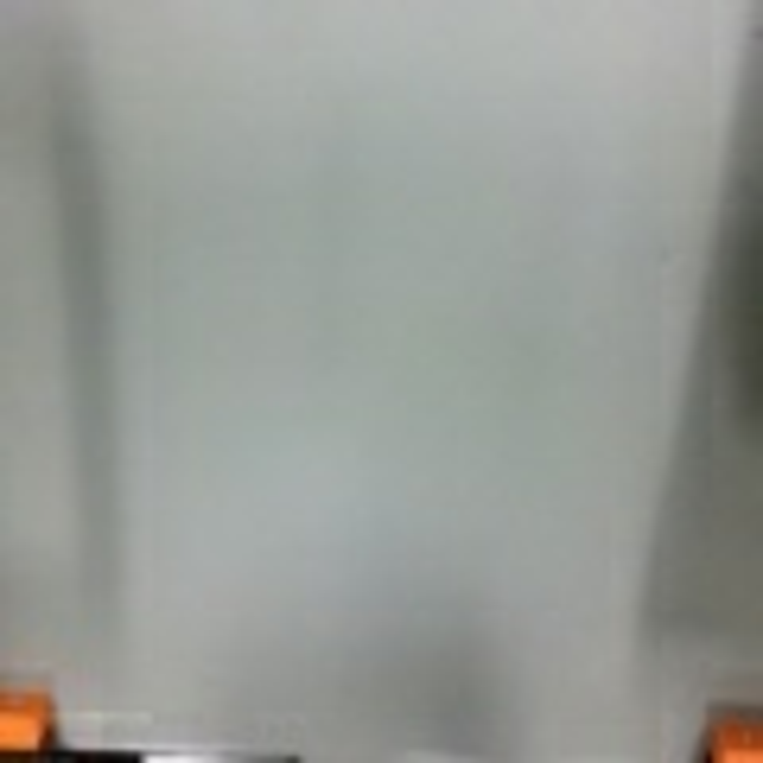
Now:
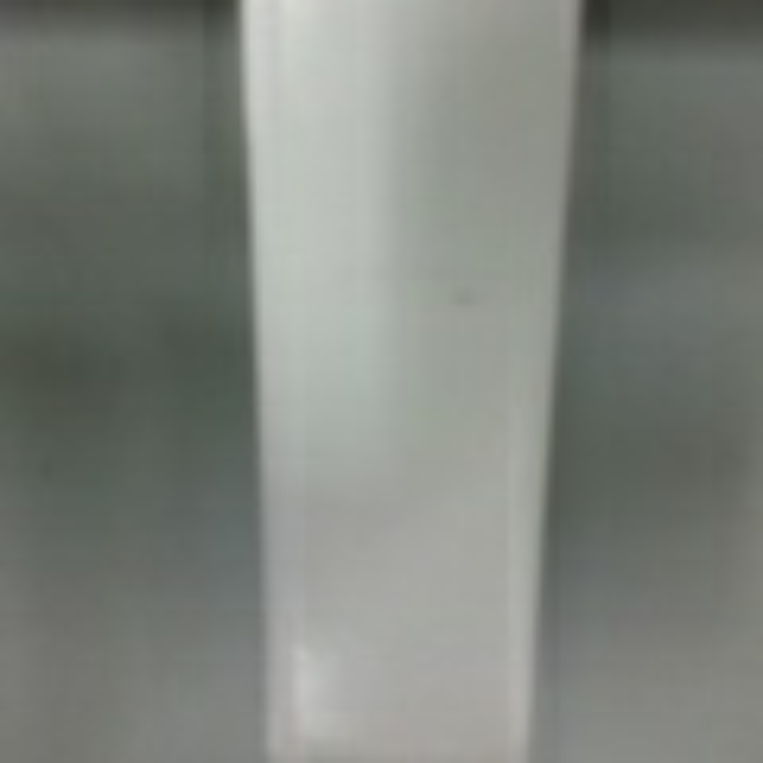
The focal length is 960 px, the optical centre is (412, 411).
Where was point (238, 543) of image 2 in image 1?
out of view
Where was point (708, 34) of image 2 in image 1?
out of view
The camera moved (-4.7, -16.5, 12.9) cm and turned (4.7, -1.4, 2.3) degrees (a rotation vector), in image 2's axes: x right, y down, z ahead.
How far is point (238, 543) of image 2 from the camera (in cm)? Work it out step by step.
Match in image 1: out of view, so can't triangulate
Depth ≈ 15.0 cm
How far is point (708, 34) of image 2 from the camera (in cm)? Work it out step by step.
Match in image 1: out of view, so can't triangulate
Depth ≈ 13.2 cm
